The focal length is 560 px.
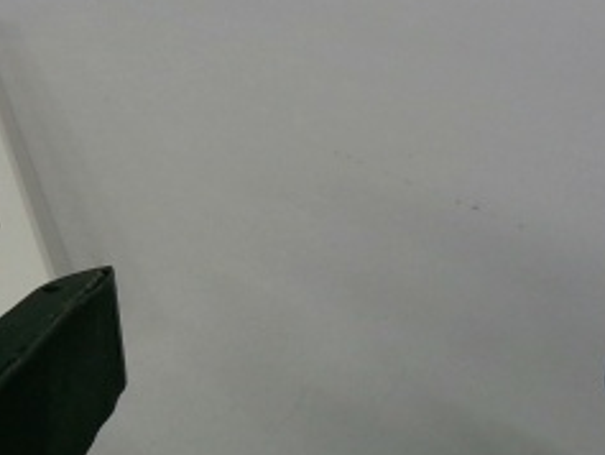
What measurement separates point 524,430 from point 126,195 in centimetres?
14.1

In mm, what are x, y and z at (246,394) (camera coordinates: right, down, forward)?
(-14, 42, 136)

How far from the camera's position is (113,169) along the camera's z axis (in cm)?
20.0

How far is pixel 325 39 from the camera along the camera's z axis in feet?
0.807

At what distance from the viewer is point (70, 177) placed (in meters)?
0.199

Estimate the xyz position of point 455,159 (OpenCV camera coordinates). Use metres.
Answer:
(0.052, -0.023, 0.187)

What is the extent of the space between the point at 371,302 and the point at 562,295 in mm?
52

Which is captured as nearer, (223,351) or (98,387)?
(98,387)

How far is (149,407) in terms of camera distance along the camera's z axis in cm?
13.7

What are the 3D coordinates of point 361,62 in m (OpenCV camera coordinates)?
(0.024, -0.068, 0.231)

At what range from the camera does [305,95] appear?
21.9cm

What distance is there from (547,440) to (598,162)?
10.0 cm

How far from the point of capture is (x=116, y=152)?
206 mm

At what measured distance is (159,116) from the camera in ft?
0.719

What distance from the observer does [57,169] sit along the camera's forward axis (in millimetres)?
203

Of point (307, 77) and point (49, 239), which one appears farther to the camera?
point (307, 77)

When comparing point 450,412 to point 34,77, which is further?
point 34,77

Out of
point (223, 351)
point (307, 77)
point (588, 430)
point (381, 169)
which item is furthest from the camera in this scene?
point (307, 77)

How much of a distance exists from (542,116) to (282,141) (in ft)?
0.308

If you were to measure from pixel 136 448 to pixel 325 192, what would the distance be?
9.4 centimetres

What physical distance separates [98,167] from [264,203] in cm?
6.5

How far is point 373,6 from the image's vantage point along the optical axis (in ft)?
0.859

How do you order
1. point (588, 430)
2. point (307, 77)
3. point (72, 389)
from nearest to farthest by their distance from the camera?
point (72, 389) → point (588, 430) → point (307, 77)
